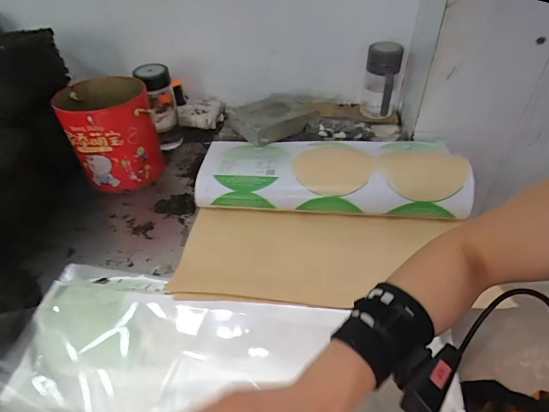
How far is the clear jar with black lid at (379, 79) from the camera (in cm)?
85.9
